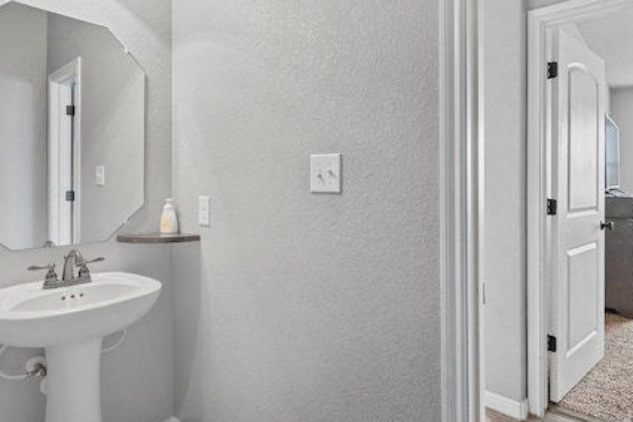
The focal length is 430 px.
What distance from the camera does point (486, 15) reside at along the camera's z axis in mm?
2183

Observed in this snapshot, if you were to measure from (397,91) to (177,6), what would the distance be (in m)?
1.24

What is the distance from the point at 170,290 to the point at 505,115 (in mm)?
1836

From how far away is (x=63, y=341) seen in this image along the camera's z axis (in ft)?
4.53

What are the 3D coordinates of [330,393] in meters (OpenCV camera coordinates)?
(0.05, 0.56, 1.40)

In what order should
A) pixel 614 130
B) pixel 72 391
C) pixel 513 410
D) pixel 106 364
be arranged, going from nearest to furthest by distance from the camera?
pixel 72 391
pixel 106 364
pixel 513 410
pixel 614 130

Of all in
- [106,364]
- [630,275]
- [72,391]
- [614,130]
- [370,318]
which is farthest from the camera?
[614,130]

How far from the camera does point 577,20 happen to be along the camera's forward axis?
1.95 metres

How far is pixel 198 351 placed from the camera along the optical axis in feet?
6.30

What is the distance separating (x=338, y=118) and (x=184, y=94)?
0.88 metres

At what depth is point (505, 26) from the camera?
2102 millimetres

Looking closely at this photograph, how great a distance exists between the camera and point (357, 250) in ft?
4.24

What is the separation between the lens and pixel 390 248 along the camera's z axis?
1.22 m

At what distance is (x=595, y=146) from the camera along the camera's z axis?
2582mm

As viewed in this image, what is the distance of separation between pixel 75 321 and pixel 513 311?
1913 mm

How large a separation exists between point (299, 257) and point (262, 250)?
0.61 feet

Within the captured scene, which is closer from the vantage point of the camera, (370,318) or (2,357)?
(370,318)

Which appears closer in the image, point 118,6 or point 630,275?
point 118,6

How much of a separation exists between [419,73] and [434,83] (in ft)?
0.18

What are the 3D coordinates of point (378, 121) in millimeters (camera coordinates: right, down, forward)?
(179, -259, 1212)

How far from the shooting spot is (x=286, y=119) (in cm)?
145

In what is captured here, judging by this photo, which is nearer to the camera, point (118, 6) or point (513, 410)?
point (118, 6)

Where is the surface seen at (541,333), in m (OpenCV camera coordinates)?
(1.14, 0.61, 2.16)
